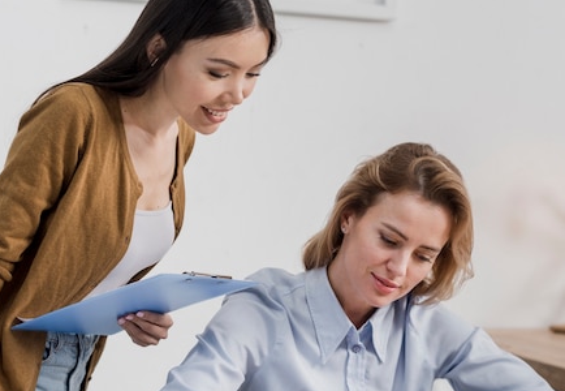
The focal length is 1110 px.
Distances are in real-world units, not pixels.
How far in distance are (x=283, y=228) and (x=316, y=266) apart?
3.68 feet

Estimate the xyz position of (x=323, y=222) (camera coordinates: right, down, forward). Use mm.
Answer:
(109, 71, 2952)

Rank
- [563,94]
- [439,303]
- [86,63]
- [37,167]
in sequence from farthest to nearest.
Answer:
[563,94], [86,63], [439,303], [37,167]

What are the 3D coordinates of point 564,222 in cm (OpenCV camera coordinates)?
(82, 8, 326)

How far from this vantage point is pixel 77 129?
61.5 inches

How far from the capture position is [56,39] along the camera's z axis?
266cm

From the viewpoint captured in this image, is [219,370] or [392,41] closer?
[219,370]

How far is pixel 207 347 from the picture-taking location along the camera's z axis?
1.59 metres

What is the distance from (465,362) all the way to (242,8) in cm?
66

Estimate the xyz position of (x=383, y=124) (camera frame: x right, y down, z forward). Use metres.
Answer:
(0.27, -0.19, 3.02)

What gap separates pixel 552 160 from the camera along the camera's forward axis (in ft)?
10.6

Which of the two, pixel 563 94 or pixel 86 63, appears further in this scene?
pixel 563 94

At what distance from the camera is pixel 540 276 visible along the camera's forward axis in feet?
10.6

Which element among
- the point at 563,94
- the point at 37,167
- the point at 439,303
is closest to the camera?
the point at 37,167

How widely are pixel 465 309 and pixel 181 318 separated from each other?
2.76 ft

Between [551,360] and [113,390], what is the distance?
1.07 m

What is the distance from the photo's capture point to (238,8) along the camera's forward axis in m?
1.61

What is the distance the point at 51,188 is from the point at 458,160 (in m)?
1.76

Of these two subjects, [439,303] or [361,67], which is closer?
[439,303]

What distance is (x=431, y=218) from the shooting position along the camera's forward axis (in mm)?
1687

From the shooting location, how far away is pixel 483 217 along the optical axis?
3.15 metres

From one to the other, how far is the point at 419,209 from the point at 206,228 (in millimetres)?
1207

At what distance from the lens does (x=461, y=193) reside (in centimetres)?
171
